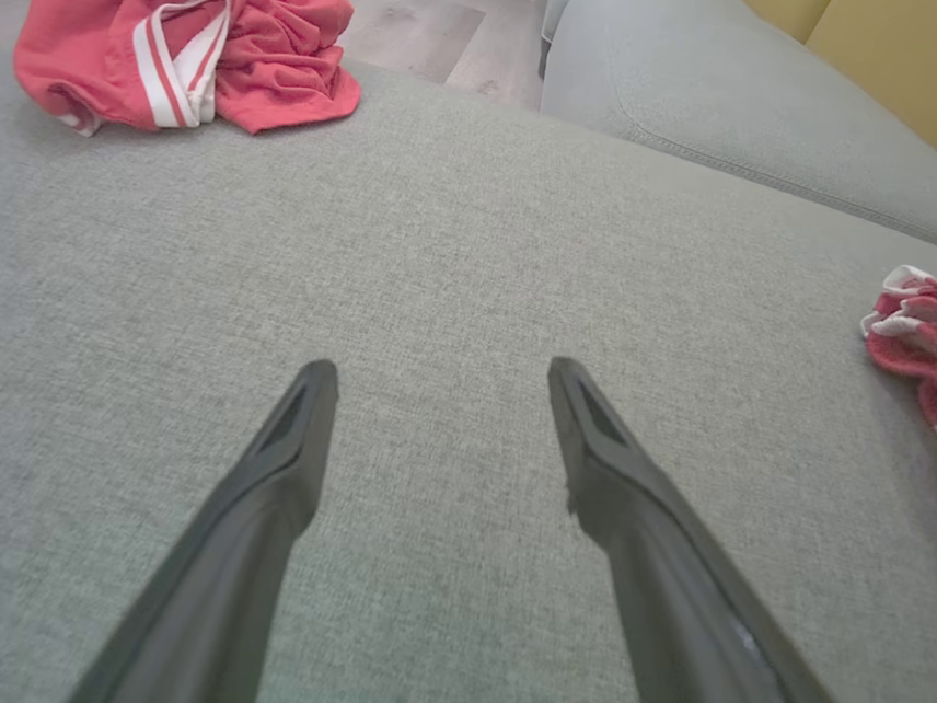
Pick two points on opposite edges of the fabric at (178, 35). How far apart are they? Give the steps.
Physical size ~ 16.1 cm
Edges: (24, 27), (336, 45)
Size in the image = sqrt((336 - 24)**2 + (45 - 27)**2) = 313 px
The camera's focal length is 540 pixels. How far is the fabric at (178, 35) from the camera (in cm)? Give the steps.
Distance from the camera = focal length * physical size / size in the image = 540 * 16.1 / 313 = 27.8 cm
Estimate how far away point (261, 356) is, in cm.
17.5
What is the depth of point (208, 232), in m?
0.210
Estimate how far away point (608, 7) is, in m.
1.006
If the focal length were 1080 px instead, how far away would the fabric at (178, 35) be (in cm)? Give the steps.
Distance from the camera = focal length * physical size / size in the image = 1080 * 16.1 / 313 = 55.6 cm
